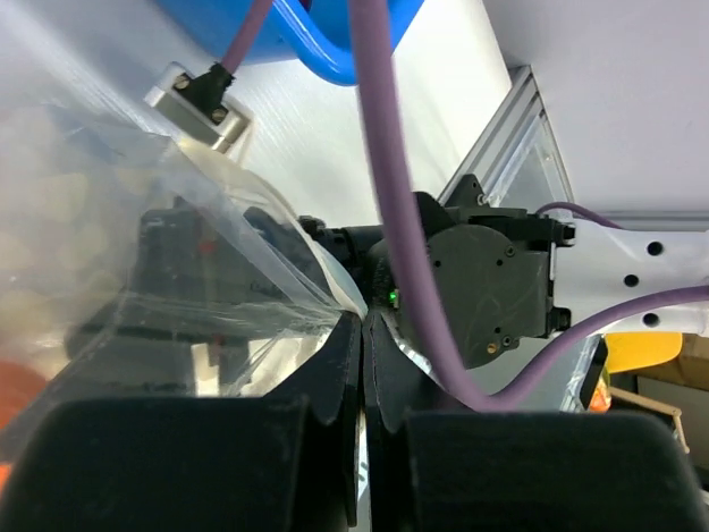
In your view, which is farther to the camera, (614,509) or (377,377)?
(377,377)

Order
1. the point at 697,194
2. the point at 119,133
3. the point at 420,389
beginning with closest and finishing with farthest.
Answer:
the point at 420,389 < the point at 119,133 < the point at 697,194

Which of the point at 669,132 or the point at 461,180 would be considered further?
the point at 669,132

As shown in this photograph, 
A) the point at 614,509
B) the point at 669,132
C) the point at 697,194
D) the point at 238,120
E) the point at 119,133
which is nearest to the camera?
the point at 614,509

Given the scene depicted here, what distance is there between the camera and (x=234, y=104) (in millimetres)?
199

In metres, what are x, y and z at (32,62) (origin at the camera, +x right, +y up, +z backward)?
(-0.174, 0.110, -0.239)

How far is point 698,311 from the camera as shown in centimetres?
20.7

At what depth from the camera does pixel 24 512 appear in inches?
1.18

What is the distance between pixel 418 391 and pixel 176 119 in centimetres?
16.8

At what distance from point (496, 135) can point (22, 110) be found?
0.496 m

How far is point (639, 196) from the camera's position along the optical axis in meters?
0.689

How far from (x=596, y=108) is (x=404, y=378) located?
0.661m

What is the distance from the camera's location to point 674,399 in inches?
120.77

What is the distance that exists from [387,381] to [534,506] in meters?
0.058

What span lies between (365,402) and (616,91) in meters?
0.656

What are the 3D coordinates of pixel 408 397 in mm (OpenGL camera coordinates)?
(10, -24, -79)

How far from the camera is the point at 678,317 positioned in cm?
21.1

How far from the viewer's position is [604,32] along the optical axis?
0.528 metres

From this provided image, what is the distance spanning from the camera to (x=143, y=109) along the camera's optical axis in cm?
27.9

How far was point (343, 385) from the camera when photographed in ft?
0.279

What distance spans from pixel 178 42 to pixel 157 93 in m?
0.127

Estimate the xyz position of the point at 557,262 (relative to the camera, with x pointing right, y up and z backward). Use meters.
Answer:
(0.105, 0.002, -0.227)

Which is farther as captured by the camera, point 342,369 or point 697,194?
point 697,194
